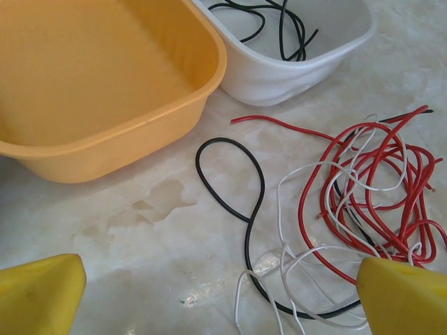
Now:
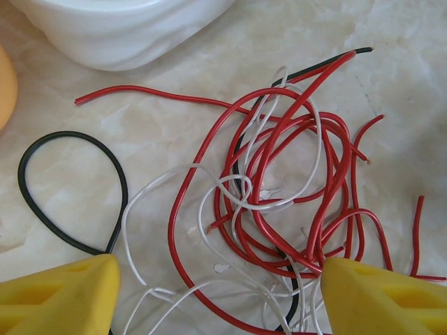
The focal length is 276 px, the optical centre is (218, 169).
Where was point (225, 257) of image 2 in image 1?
[329, 239]
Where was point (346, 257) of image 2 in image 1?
[420, 257]
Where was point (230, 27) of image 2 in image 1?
[326, 89]
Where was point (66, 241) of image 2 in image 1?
[223, 207]
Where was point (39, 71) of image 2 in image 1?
[208, 101]
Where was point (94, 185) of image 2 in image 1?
[241, 174]
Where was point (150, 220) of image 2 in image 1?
[277, 203]
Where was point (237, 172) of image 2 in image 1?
[336, 182]
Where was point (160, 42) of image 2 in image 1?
[292, 91]
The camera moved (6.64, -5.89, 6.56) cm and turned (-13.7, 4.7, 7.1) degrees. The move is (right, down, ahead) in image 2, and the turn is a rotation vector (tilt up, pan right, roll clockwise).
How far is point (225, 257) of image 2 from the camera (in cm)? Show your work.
Match in image 1: (329, 239)
Lens distortion: small
Corrected for the turn = (329, 239) rotated by (13.7, -4.7, -7.1) degrees = (304, 159)
Parallax in y = 159 − 257 = -98 px
Pixels from centre = 159 − 169 = -10 px
Depth = (focal length × move down − pixels from centre × move ahead) ÷ parallax = (276 × (-5.89) − (-10) × 6.56) ÷ (-98) = (-1625.64 − (-65.6)) ÷ (-98) = -1560.04 ÷ (-98) = 15.9 cm
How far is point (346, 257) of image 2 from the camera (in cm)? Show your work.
Match in image 1: (420, 257)
Lens distortion: small
Corrected for the turn = (420, 257) rotated by (13.7, -4.7, -7.1) degrees = (386, 164)
Parallax in y = 164 − 257 = -93 px
Pixels from centre = 164 − 169 = -5 px
Depth = (focal length × move down − pixels from centre × move ahead) ÷ parallax = (276 × (-5.89) − (-5) × 6.56) ÷ (-93) = (-1625.64 − (-32.8)) ÷ (-93) = -1592.84 ÷ (-93) = 17.1 cm
